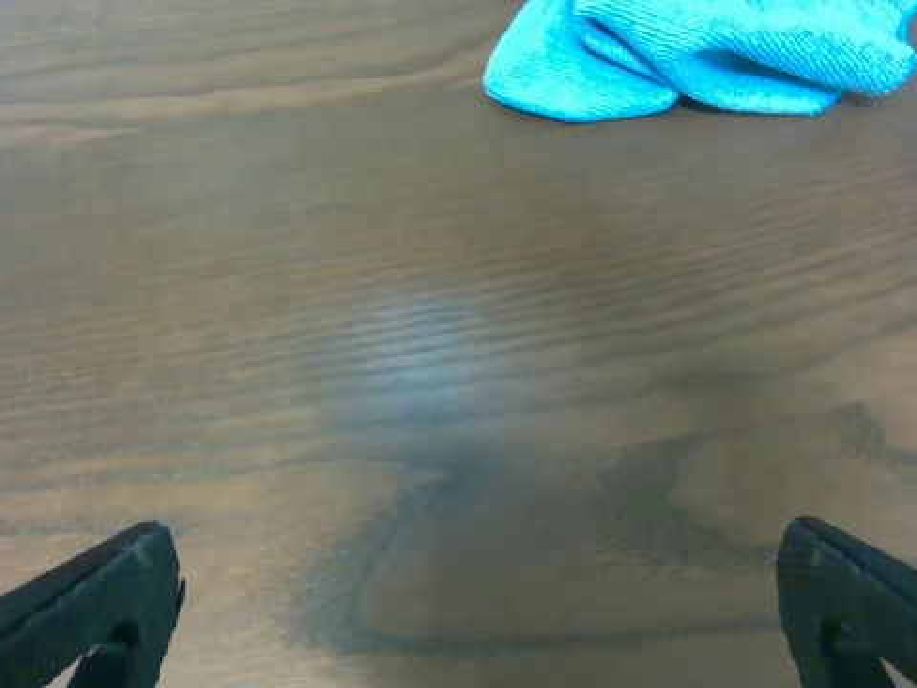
The cloth near (x=598, y=60) has a depth from the camera of 253 millimeters.
To bring the tool in line with the cloth near (x=598, y=60), nudge it right.
Aiming the end effector at the cloth near (x=598, y=60) requires, in the camera image, a move up.
